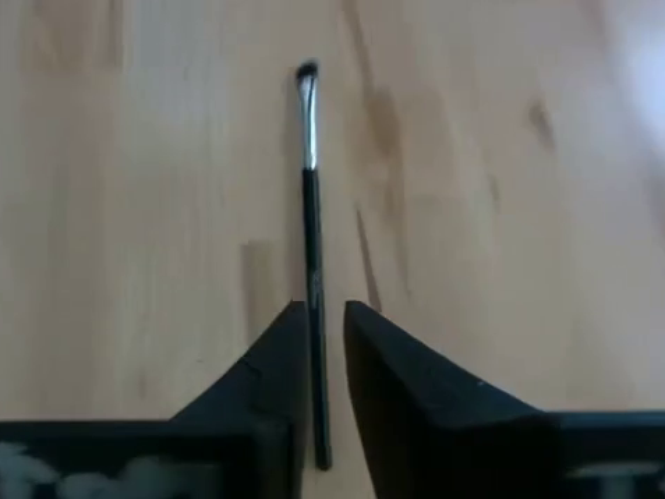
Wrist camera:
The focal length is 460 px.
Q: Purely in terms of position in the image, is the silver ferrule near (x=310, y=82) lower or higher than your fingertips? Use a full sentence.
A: The silver ferrule near (x=310, y=82) is higher in the image.
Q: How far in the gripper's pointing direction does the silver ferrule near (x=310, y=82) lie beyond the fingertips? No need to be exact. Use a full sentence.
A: The silver ferrule near (x=310, y=82) lies ahead of the gripper tips, along the gripper axis, by 0.10m.
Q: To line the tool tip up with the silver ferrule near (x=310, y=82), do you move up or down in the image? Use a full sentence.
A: In the wrist camera frame, the gripper points at the silver ferrule near (x=310, y=82) by going up.
